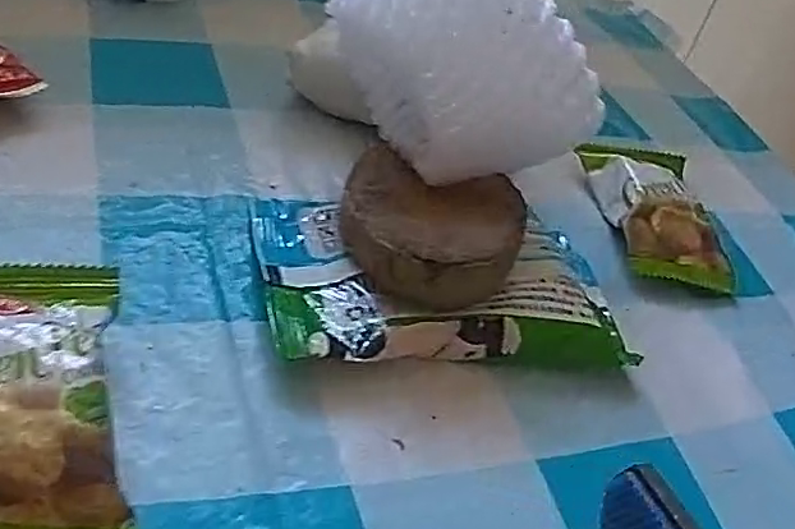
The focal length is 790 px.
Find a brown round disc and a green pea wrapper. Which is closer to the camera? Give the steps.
Brown round disc: pixel (432, 239), depth ≈ 22.1 cm
Green pea wrapper: pixel (17, 399), depth ≈ 16.6 cm
Comparison: 16.6 < 22.1
Closer: green pea wrapper
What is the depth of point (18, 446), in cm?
15.9
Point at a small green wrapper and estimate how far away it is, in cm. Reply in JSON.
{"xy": [662, 220], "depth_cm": 29.0}
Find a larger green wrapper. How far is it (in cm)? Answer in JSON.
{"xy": [464, 329], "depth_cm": 22.2}
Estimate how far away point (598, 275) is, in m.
0.28
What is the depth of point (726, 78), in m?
0.70
